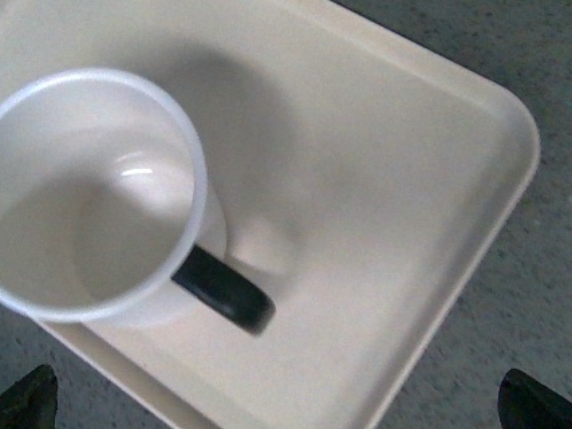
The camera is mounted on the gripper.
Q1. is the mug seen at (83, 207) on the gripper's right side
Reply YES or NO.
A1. NO

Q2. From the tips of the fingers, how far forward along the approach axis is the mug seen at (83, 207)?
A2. 180 mm

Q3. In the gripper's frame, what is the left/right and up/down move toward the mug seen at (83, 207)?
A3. left: 87 mm, down: 44 mm

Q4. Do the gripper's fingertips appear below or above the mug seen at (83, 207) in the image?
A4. below

